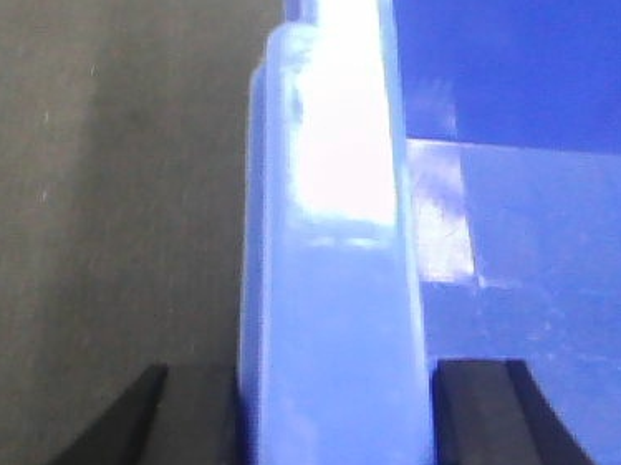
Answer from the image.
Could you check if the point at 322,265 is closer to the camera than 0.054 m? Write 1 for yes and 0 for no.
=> 0
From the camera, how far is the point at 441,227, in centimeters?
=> 32.3 cm.
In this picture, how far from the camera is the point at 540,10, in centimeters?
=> 26.9 cm, roughly.
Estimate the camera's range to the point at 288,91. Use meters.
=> Its depth is about 0.110 m.
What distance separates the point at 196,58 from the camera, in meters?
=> It's roughly 0.498 m from the lens.
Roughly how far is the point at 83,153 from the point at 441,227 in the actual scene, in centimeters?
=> It comes to 23.3 cm.
